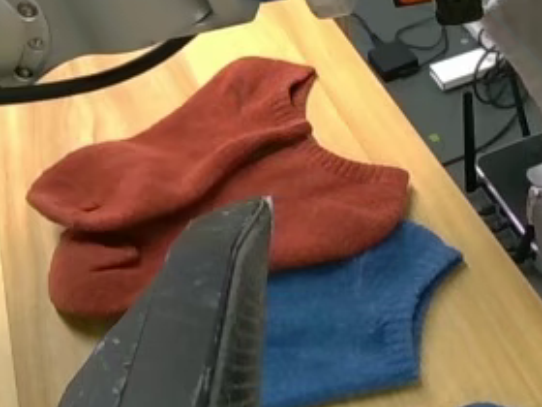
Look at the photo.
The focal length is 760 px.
From the viewpoint of this photo, the point at column 88, row 270 is 39.1 cm away.
The real-world distance between the point at column 506, row 274 and the point at column 88, row 270 is approximately 20.8 cm.
The distance separating the point at column 320, row 369 and the point at column 250, row 252 is roughly 26.5 cm.
The difference in camera distance, the point at column 119, row 179 minus the point at column 320, row 369, is 8.0 cm.
Of the point at column 506, row 274 and the point at column 128, row 344, the more distant from the viewpoint is the point at column 506, row 274.
In this image, the depth of the point at column 250, row 252 is roughly 8.7 cm.
Along the camera's viewing axis, the point at column 217, row 363 is 6.9 cm out.
The vector from the point at column 128, row 344 to the point at column 217, row 363 has a length of 0.9 cm.
